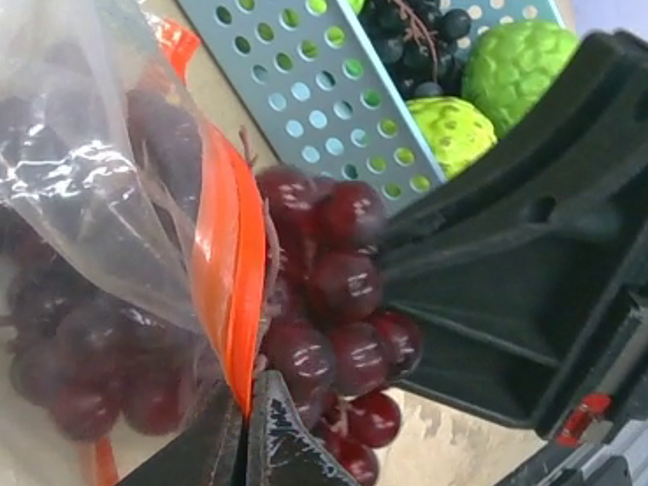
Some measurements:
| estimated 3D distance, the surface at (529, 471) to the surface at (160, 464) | 0.446 m |
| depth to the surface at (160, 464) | 0.093 m |
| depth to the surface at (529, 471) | 0.484 m |
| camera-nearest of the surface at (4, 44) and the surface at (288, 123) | the surface at (4, 44) |
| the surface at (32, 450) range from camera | 0.193 m |
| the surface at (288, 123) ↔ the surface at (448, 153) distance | 0.078 m |
